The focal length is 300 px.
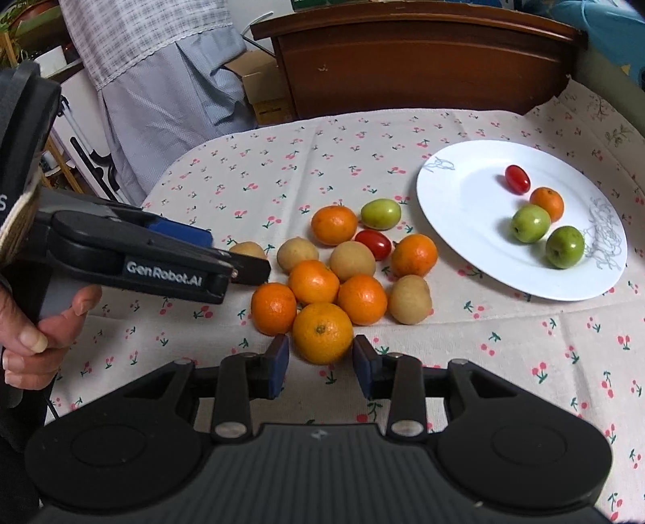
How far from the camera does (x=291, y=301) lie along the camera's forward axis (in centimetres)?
17.5

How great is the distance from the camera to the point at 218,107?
565 millimetres

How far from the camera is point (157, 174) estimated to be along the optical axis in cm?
61.0

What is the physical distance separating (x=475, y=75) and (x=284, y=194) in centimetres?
32.8

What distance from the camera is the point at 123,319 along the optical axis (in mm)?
222

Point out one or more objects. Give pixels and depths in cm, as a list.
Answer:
- white plate (464, 201): 22.9 cm
- red tomato (517, 178): 21.8 cm

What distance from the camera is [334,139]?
344 millimetres

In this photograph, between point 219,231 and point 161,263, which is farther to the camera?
point 219,231

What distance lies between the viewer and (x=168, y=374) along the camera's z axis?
3.17 inches

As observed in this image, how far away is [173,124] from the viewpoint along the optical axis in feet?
1.791

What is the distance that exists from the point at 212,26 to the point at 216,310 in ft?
2.121

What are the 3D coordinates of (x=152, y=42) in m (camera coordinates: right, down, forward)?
(-0.339, -0.463, 0.404)

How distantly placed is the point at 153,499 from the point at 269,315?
5.42 inches

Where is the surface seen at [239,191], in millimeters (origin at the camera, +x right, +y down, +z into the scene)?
(-86, -86, 310)

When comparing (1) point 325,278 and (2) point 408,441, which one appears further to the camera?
(1) point 325,278

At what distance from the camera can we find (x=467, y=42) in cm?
28.1

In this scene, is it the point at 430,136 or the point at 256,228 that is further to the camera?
the point at 430,136

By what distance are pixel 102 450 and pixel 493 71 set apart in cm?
50.2
